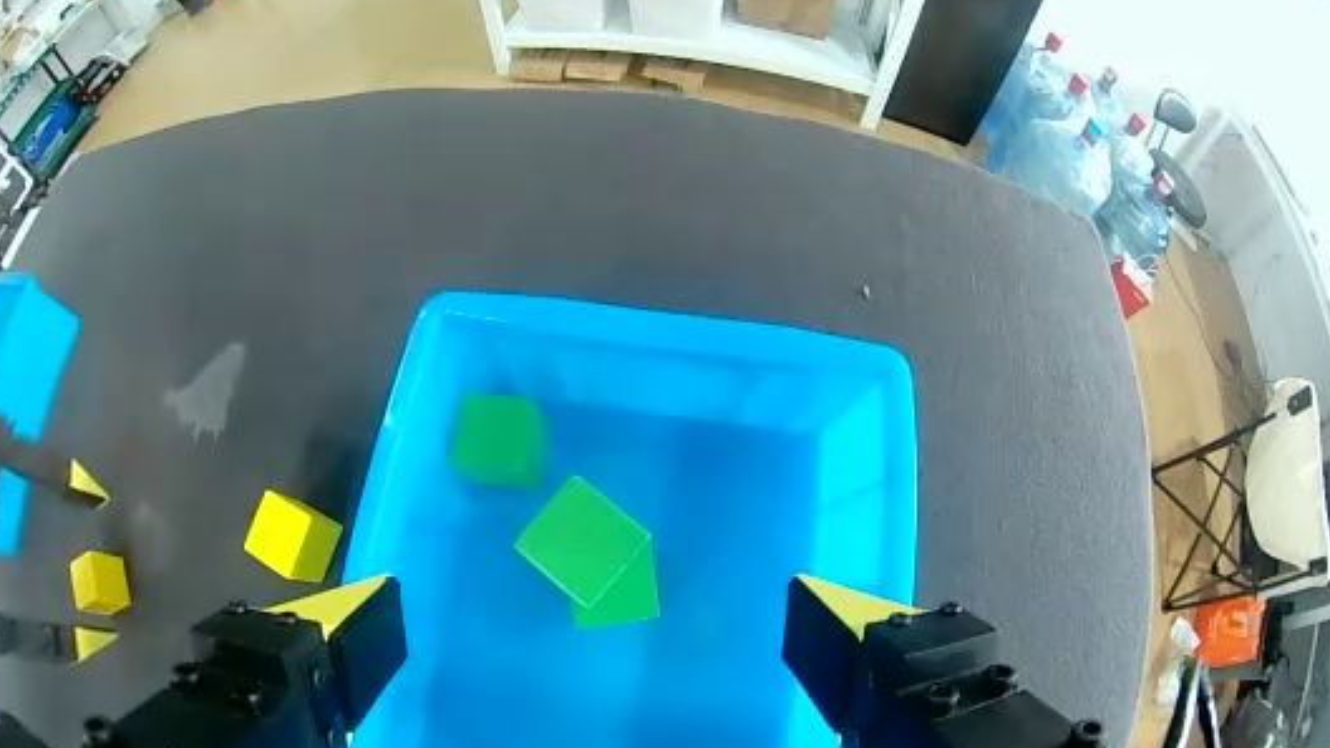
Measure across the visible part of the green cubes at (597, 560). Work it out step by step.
Physical size: about 3.0 cm
Endpoints: (561, 591), (640, 525)
Size in pixels = sqrt((640 - 561)^2 + (591 - 525)^2) = 103 px
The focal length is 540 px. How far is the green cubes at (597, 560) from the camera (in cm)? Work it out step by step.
Depth = focal length * physical size / size in pixels = 540 * 3.0 / 103 = 15.7 cm
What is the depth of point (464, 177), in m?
0.291
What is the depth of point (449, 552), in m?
0.205
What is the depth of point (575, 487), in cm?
15.5
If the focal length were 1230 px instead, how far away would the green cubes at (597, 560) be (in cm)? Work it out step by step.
Depth = focal length * physical size / size in pixels = 1230 * 3.0 / 103 = 35.8 cm
